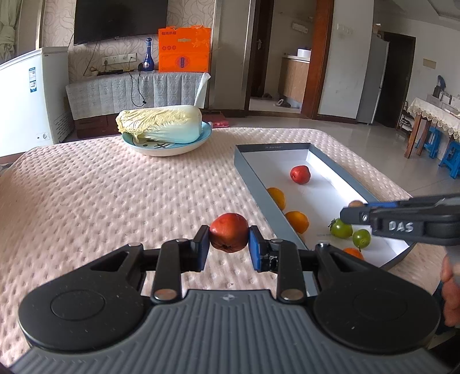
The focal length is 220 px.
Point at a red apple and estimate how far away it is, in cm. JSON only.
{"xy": [228, 235], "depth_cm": 13.8}
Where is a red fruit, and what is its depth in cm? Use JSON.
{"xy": [300, 173], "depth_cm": 35.5}
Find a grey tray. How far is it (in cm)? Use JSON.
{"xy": [250, 173], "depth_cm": 32.6}
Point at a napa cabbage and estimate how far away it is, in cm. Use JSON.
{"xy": [159, 127], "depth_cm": 42.2}
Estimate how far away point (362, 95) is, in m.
2.621
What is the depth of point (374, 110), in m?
2.859
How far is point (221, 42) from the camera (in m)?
1.797
